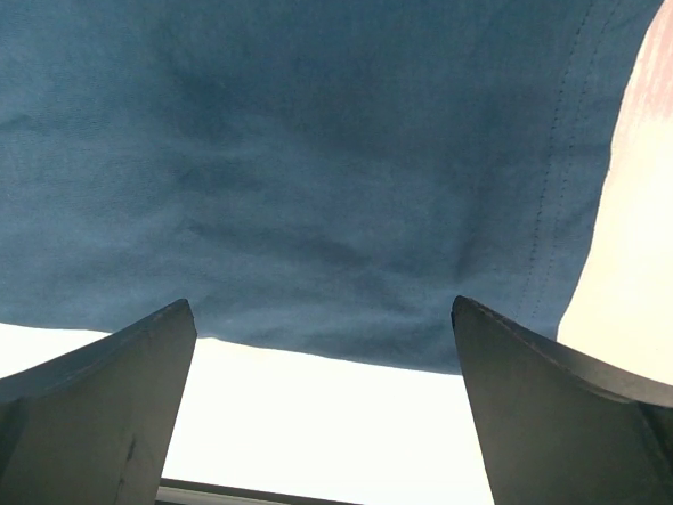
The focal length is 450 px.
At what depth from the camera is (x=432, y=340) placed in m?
0.176

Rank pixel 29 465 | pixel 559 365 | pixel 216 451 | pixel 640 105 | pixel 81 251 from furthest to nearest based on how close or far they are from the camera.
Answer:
1. pixel 216 451
2. pixel 81 251
3. pixel 640 105
4. pixel 559 365
5. pixel 29 465

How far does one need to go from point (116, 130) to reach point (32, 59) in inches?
1.24

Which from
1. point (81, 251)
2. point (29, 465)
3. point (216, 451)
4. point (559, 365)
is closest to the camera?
point (29, 465)

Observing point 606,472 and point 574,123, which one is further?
point 574,123

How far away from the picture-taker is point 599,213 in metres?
0.148

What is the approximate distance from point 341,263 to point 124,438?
0.090 metres

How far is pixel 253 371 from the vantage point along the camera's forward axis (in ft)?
0.682

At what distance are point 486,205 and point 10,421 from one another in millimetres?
135

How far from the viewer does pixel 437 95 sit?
135 mm

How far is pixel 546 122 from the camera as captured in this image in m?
0.135

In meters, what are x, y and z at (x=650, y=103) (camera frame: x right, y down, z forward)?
(0.091, -0.043, 0.131)

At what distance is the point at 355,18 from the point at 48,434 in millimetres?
121

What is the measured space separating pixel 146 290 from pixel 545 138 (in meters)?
0.151

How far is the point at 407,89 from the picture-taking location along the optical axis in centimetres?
13.5

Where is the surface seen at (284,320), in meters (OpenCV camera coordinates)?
(-0.021, 0.027, 0.177)

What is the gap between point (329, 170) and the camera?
149 millimetres

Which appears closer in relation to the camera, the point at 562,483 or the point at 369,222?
the point at 562,483

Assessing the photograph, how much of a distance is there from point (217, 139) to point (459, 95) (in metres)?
0.077

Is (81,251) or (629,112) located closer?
(629,112)

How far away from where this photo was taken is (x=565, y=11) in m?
0.121

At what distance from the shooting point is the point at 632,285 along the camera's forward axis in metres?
0.160

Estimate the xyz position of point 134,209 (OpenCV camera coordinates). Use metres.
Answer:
(-0.073, -0.016, 0.160)
